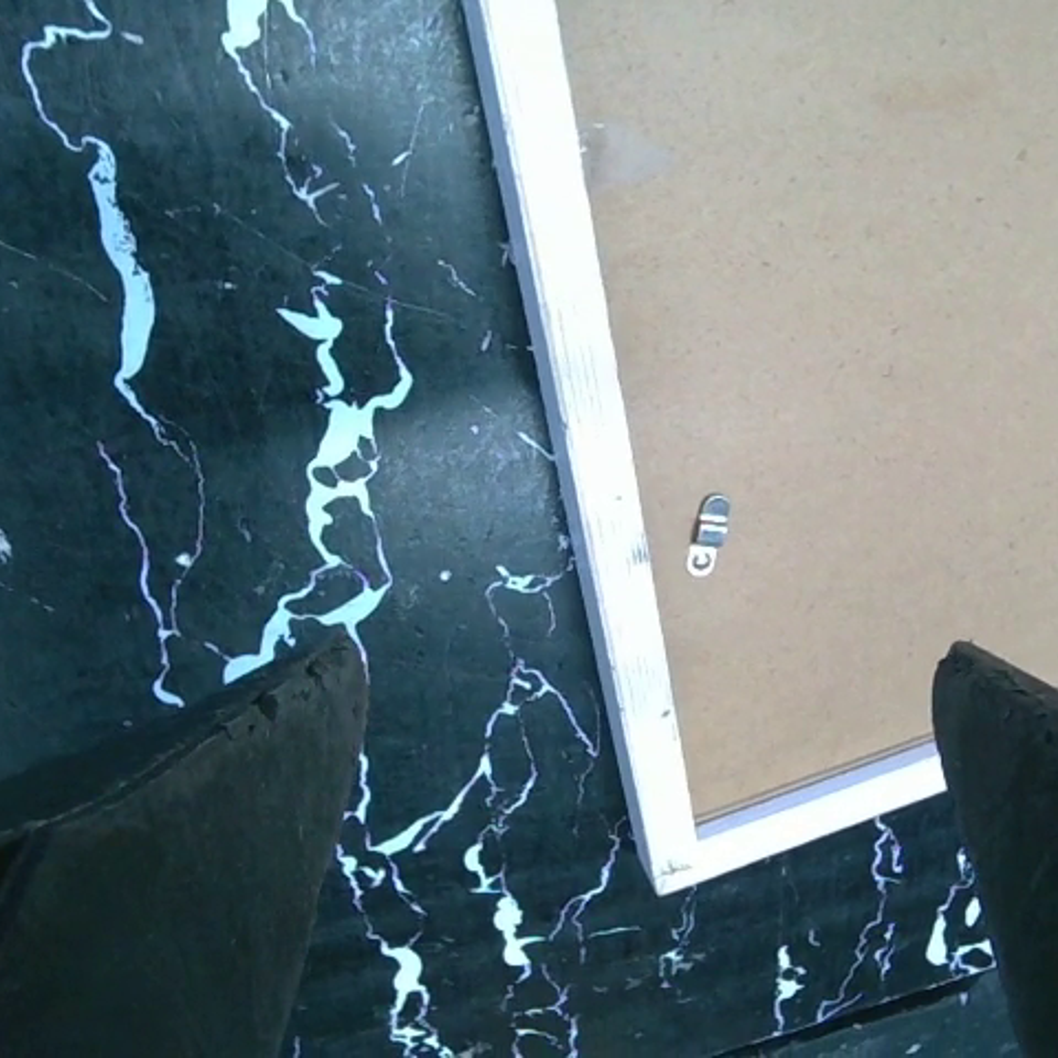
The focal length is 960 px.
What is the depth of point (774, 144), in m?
0.222
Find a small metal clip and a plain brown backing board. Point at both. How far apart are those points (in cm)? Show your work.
Small metal clip: pixel (715, 512), depth ≈ 25.1 cm
Plain brown backing board: pixel (1052, 254), depth ≈ 25.6 cm
Difference in the image plane ≈ 11.5 cm
Depth difference = 25.6 - 25.1 = 0.5 cm
Distance = sqrt(difference in the image plane^2 + depth difference^2) = sqrt(11.5^2 + 0.5^2) = 11.5 cm
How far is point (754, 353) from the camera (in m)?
0.239
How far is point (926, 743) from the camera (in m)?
0.305
